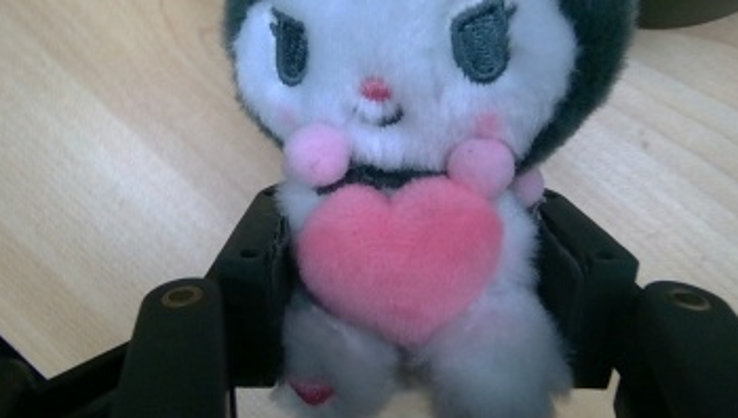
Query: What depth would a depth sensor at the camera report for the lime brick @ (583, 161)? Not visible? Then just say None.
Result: None
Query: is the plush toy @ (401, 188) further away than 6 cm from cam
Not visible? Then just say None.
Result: yes
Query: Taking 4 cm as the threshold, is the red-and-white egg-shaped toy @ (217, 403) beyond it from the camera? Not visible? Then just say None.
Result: None
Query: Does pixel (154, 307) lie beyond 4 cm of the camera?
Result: yes
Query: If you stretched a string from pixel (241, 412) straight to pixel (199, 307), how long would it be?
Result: roughly 12.0 cm
